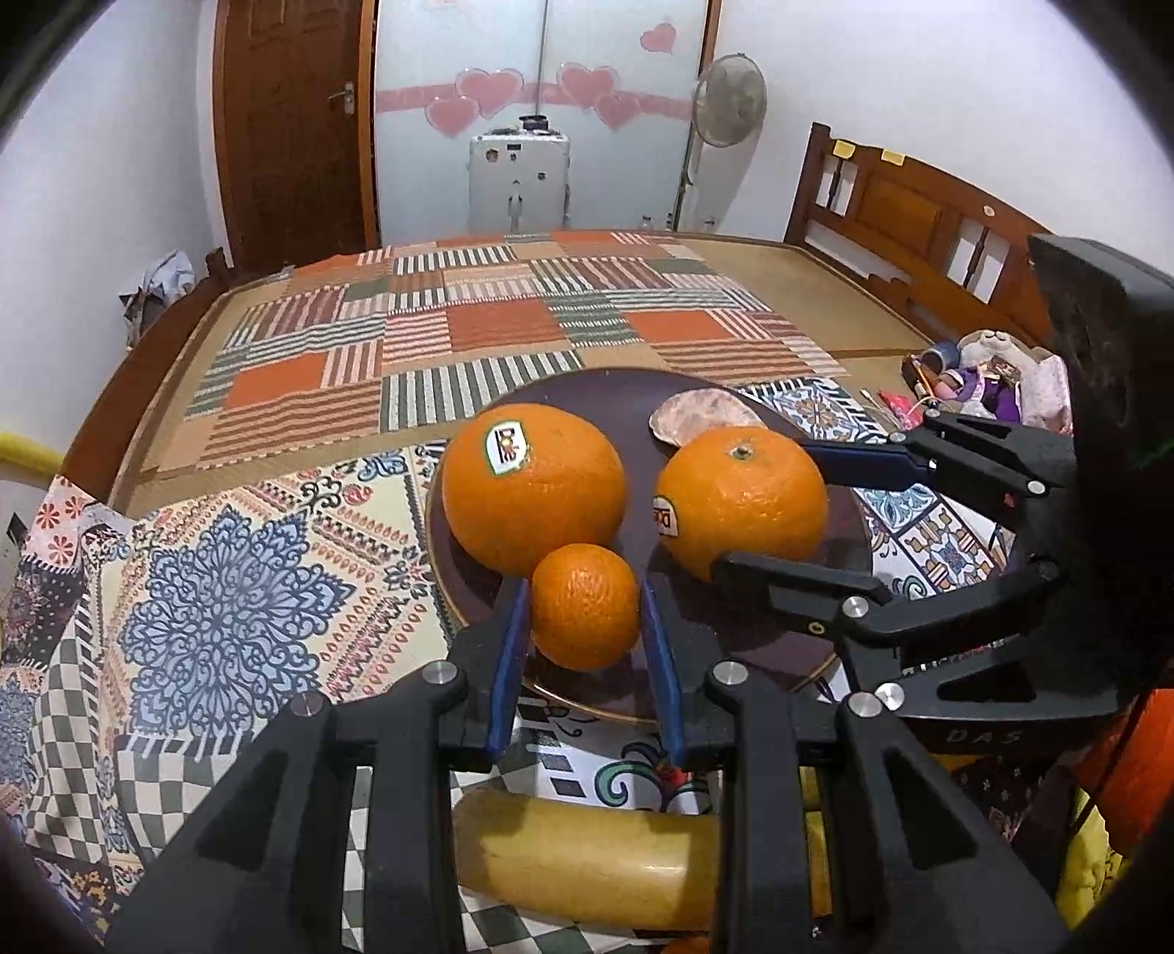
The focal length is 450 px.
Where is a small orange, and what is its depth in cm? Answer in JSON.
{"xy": [585, 597], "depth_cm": 11.6}
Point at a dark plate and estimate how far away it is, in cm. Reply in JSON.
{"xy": [617, 398], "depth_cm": 24.6}
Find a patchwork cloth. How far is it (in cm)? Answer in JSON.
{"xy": [303, 577], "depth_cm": 17.0}
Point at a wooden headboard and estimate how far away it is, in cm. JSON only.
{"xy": [907, 210], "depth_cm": 93.4}
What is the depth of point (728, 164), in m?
1.608
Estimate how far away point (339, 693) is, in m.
0.138
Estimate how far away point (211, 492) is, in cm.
41.4
